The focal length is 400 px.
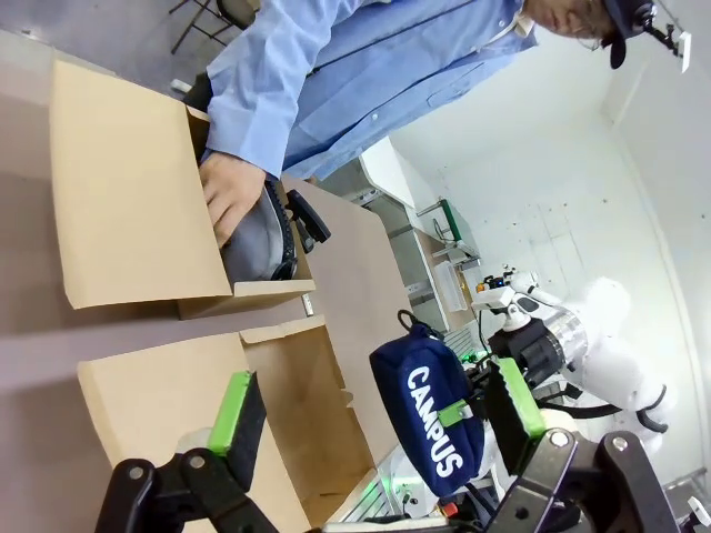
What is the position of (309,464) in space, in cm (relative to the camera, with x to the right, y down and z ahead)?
(-6.7, 27.8, 53.6)

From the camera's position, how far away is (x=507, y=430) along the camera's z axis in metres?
0.11

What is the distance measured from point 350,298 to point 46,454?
0.68 metres

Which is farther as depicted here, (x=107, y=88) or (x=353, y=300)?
(x=353, y=300)

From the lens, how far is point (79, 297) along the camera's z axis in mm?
237

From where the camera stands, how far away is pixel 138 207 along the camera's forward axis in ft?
1.04

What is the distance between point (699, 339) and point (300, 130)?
11.768 ft

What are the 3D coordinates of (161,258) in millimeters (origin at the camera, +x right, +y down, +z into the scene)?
(-170, -13, 326)

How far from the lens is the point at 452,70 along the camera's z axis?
67.0 cm

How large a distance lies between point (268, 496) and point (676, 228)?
3.62 meters

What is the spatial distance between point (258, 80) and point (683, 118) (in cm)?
318.4

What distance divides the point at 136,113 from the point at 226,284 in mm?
201

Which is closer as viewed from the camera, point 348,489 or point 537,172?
point 348,489

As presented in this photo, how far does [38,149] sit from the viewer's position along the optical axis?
311mm

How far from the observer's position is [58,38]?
1.03 meters

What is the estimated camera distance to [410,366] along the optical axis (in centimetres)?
45.8

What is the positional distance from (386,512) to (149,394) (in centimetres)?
87.9

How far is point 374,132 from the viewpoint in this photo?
78.8cm

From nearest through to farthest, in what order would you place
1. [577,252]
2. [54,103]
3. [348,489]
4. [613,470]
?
[613,470] < [54,103] < [348,489] < [577,252]

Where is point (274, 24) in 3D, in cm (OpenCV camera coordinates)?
(-10.5, -32.4, 45.2)

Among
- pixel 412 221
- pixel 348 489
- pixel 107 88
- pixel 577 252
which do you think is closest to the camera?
pixel 107 88

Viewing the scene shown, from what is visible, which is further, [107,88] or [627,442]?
[107,88]

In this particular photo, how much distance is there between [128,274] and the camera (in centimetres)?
28.6
